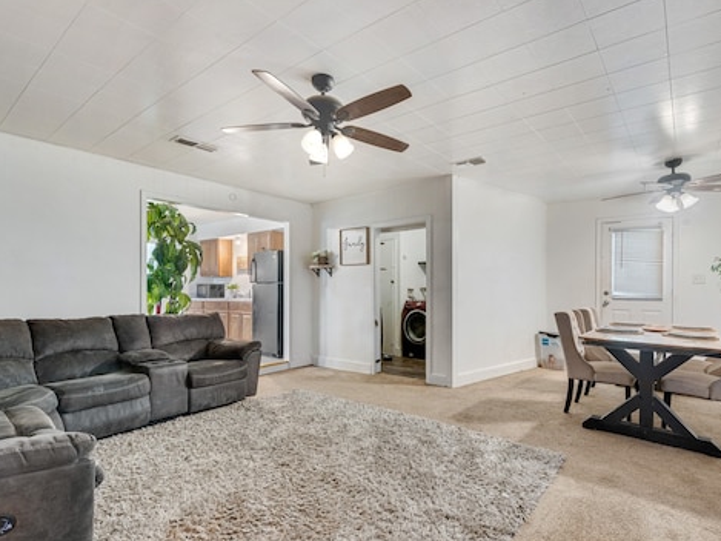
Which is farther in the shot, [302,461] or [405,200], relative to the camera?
[405,200]

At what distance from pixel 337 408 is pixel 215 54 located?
2998 mm

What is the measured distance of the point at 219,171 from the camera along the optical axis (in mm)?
4721

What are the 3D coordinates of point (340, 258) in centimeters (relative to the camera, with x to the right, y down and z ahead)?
(-28, -16, 591)

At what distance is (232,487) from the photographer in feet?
7.47

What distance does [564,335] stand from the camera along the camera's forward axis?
345cm

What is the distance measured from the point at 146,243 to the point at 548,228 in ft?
18.4

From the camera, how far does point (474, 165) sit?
4.28 m

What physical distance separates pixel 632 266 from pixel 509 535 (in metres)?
4.97

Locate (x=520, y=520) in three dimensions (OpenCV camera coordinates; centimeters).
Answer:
(81, 126, 186)

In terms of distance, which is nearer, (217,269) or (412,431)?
(412,431)

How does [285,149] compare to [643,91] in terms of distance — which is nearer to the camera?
[643,91]

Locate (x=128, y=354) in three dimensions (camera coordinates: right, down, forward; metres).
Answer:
(-2.14, 0.79, 3.77)

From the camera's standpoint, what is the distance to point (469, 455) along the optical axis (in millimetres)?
2614

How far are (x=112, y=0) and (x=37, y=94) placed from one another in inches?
57.7

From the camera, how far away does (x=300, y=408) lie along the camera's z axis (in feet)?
12.4

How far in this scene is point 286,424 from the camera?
3.32 meters

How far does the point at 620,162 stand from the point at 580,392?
8.07ft

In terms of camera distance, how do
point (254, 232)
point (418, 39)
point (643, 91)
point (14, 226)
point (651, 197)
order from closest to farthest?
point (418, 39) → point (643, 91) → point (14, 226) → point (651, 197) → point (254, 232)

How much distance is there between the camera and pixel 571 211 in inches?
230

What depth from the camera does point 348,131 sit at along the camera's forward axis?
2.64m

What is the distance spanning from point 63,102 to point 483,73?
3.01 m

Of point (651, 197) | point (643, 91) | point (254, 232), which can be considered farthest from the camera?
point (254, 232)
